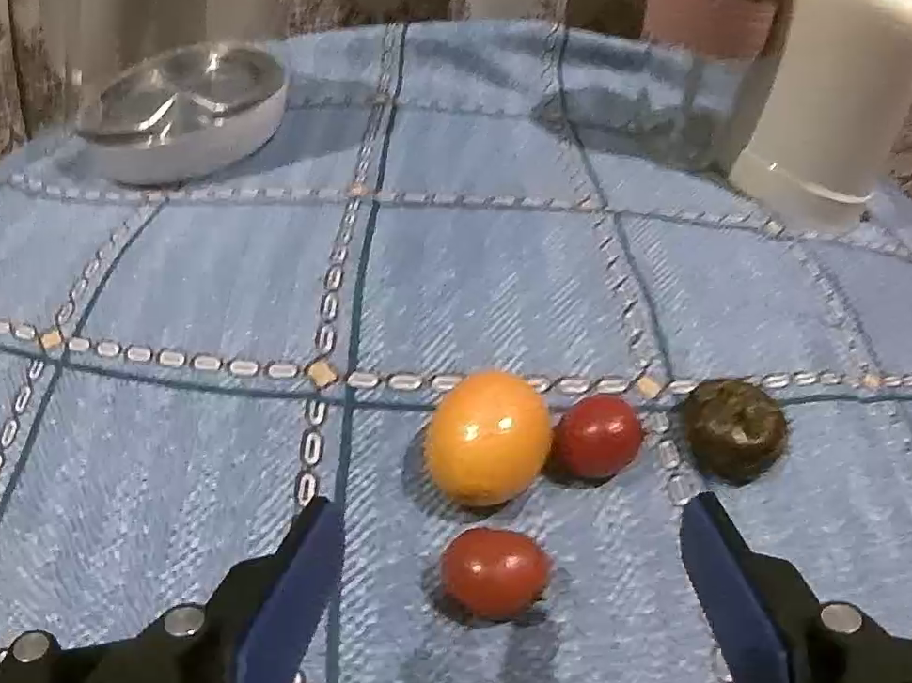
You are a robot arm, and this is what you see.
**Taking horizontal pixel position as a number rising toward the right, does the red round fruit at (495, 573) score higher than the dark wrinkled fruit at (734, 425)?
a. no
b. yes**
a. no

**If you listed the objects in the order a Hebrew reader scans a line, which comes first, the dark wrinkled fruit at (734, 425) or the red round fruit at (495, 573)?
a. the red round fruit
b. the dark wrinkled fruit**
b. the dark wrinkled fruit

